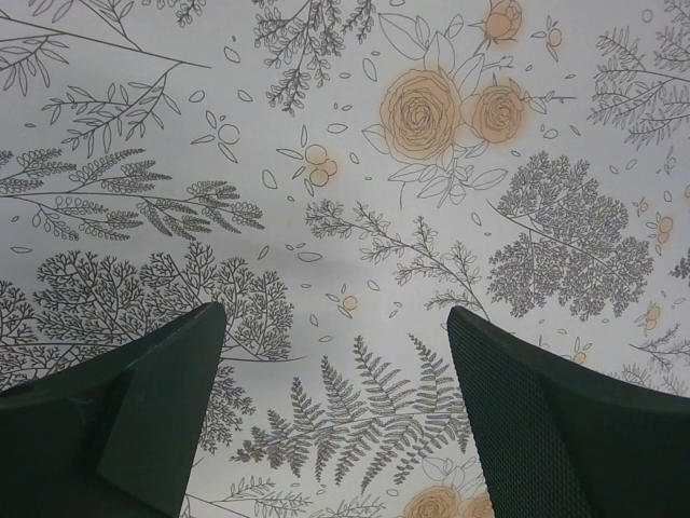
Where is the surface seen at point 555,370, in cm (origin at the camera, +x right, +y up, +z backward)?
(4.6, -2.2, -8.7)

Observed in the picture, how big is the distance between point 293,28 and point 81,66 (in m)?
0.079

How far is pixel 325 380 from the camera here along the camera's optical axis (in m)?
0.215

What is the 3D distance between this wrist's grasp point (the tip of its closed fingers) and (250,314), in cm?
5.8

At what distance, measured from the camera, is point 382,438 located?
0.237 metres

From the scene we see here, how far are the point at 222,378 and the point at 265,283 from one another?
50 millimetres

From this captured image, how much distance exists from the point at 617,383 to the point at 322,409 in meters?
0.161

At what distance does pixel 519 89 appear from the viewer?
199mm

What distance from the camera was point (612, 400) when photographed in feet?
0.218

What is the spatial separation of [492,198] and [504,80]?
0.180 ft

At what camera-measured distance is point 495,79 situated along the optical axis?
19.4cm

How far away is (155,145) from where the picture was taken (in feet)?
0.532

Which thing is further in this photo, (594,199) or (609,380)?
(594,199)

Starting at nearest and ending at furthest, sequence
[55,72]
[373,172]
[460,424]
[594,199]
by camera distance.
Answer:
[55,72] < [373,172] < [594,199] < [460,424]

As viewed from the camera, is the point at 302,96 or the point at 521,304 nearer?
the point at 302,96

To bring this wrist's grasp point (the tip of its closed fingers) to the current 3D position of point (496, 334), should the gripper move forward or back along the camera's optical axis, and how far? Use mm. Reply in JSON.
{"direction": "back", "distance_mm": 37}

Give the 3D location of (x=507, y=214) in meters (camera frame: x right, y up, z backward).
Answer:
(0.088, 0.025, -0.217)

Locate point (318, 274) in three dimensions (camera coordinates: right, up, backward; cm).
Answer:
(-0.8, -0.5, -19.7)

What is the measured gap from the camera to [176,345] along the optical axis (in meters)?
0.108

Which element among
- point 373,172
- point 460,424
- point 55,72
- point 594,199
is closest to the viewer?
point 55,72

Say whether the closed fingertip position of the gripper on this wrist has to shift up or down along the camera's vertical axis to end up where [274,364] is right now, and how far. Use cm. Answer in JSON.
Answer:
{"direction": "down", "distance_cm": 3.1}

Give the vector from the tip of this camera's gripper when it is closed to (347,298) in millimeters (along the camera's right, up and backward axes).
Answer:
(7, 1, -56)

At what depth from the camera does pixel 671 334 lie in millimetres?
284

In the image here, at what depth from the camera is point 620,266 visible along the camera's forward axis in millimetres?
251

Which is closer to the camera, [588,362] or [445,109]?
[445,109]

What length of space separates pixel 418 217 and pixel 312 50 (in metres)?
0.088

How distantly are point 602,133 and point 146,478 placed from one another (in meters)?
0.251
